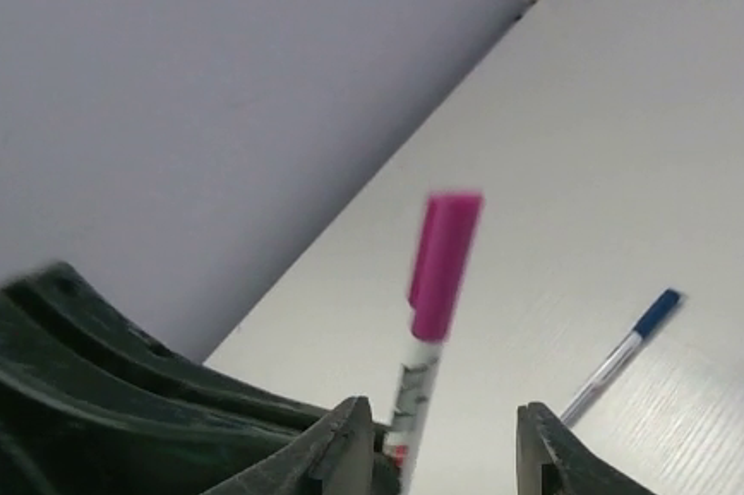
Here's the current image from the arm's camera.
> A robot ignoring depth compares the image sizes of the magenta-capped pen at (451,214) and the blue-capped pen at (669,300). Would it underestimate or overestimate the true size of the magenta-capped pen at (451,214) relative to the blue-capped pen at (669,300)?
Overestimate.
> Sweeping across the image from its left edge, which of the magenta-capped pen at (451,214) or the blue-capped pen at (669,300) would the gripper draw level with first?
The magenta-capped pen.
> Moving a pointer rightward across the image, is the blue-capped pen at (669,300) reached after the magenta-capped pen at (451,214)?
Yes.
